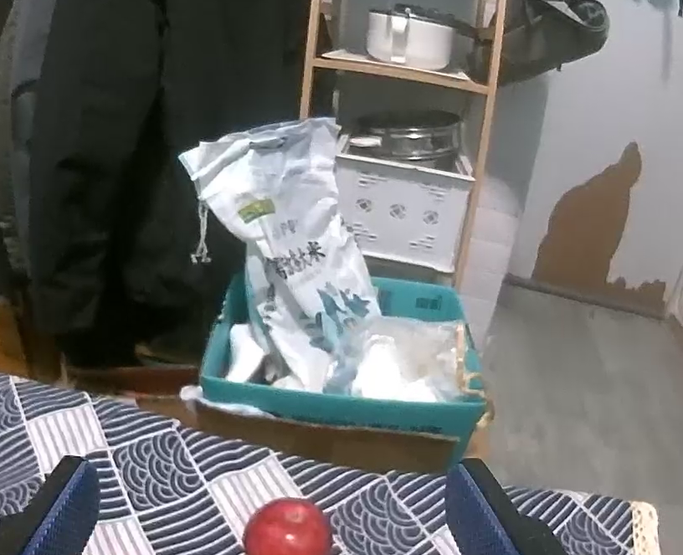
Next: the spot at pixel (194,520) or the spot at pixel (284,439), which is closer to the camera?
A) the spot at pixel (194,520) B) the spot at pixel (284,439)
A
What's farther from the viewpoint: the spot at pixel (546,145) or the spot at pixel (246,213)?
A) the spot at pixel (546,145) B) the spot at pixel (246,213)
A
I want to know how far the spot at pixel (80,452) is from the camera.
A) 891 millimeters B) 420 millimeters
B
What's the camera's distance to the spot at pixel (293,224)?
A) 682 millimeters B) 379 millimeters
A
What's the camera's distance to the spot at pixel (83,90)?
A) 260 millimeters B) 563 millimeters
B
